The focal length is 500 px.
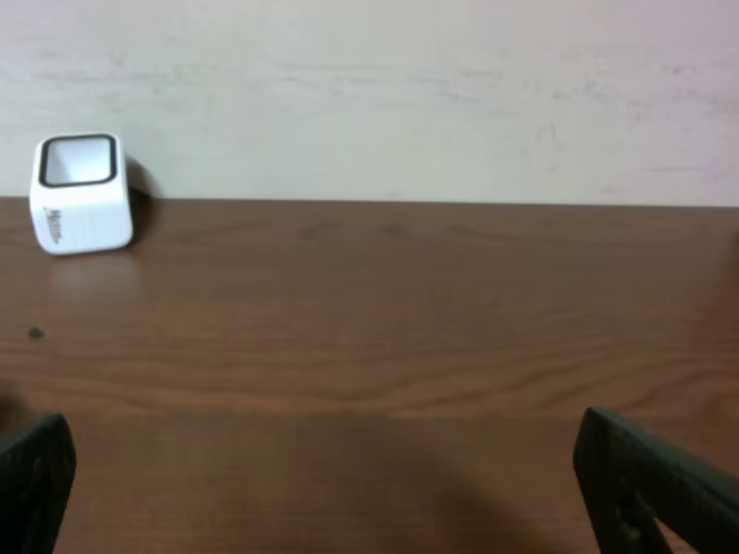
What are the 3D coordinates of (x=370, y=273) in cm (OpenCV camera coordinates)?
(-0.1, -0.4, 47.0)

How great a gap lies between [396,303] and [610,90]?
0.359 meters

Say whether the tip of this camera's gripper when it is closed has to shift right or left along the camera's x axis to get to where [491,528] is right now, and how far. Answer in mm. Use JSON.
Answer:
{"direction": "right", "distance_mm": 72}

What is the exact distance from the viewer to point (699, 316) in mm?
444

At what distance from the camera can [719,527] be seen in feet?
0.224

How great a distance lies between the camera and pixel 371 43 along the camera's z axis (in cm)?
52.0

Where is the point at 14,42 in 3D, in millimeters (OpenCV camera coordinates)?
(-370, -246, 481)

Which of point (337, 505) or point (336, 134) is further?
point (336, 134)

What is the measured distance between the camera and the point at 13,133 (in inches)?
20.76

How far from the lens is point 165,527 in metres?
0.241

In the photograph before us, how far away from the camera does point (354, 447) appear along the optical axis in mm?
296

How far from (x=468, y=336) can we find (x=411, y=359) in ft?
0.183

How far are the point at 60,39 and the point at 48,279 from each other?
25.9 centimetres

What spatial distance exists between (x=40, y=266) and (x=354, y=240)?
1.005ft

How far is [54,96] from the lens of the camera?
0.512 m

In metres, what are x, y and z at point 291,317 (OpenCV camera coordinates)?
(-0.064, 0.033, 0.401)

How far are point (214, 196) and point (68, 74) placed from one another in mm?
201

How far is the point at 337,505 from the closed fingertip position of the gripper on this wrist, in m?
0.188

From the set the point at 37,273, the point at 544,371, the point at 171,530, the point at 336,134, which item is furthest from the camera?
the point at 336,134

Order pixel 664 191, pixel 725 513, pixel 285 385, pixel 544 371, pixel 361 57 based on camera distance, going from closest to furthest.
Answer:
pixel 725 513
pixel 285 385
pixel 544 371
pixel 361 57
pixel 664 191

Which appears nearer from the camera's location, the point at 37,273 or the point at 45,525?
the point at 45,525

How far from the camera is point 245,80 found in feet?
1.725

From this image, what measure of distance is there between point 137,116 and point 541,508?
20.86 inches

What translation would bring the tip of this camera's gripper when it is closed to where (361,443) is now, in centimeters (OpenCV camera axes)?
(0.5, 6.5, 20.4)

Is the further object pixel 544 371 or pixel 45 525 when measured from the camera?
pixel 544 371

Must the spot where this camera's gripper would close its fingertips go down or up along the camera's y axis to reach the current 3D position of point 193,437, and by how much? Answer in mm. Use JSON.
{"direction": "down", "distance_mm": 62}

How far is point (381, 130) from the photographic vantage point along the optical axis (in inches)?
22.35
